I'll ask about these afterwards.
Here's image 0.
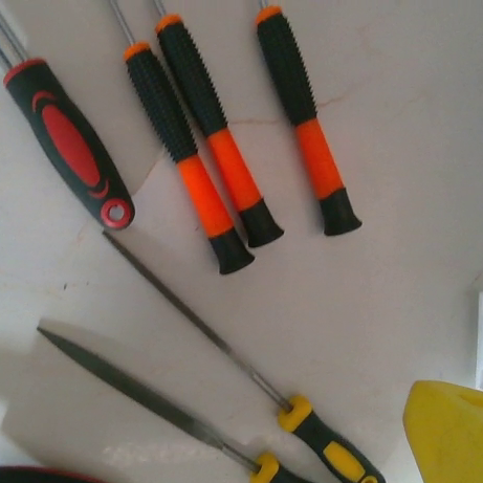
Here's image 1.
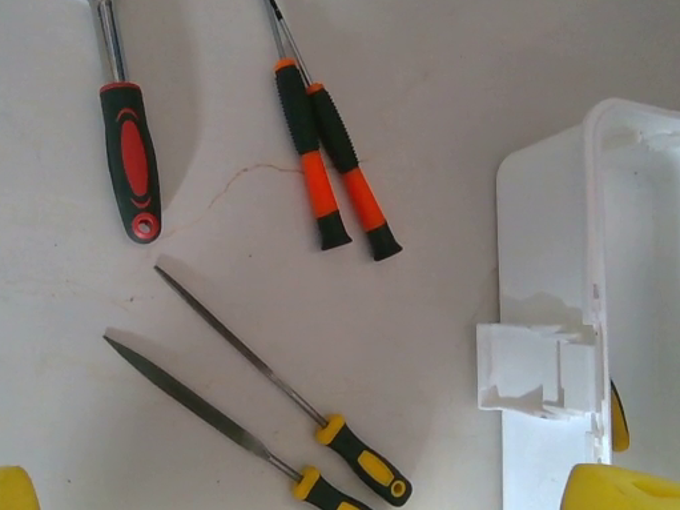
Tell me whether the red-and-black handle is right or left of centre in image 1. Left
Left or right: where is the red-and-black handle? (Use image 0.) Left
